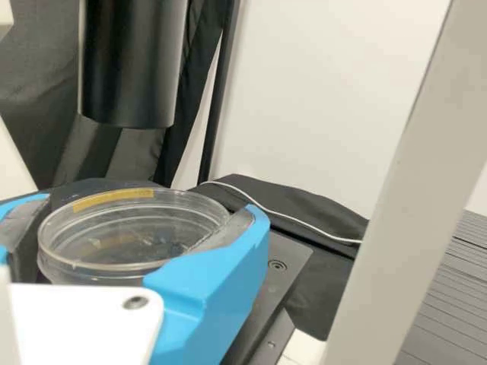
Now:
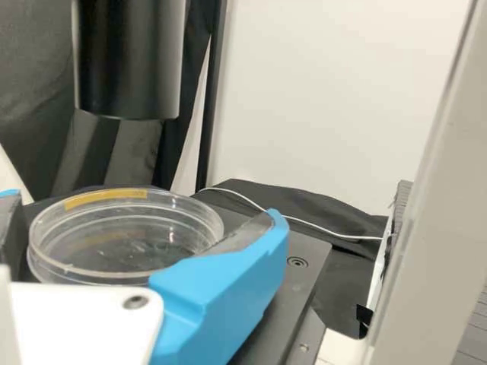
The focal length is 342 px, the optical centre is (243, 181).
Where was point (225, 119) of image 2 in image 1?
[230, 114]
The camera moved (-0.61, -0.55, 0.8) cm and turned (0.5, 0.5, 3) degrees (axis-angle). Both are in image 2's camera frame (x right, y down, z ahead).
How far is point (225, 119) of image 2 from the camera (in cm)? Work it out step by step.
Match in image 1: (230, 114)
Lens distortion: small
With the camera's turn undone = (230, 114) rotated by (-0.5, -0.5, -3) degrees = (224, 118)
Disparity in x = 224 - 225 = -1 px, too small to triangulate
Depth by eye ≈ 109.7 cm
